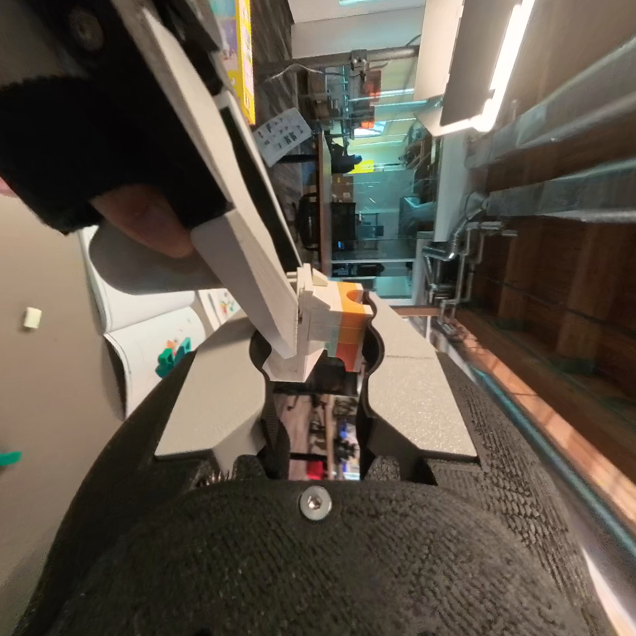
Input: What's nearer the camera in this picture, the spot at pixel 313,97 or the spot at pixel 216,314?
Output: spot at pixel 216,314
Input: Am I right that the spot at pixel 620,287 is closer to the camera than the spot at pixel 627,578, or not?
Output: No.
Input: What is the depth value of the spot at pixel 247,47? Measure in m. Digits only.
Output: 0.39
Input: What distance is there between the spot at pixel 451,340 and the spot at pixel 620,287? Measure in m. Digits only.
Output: 2.36
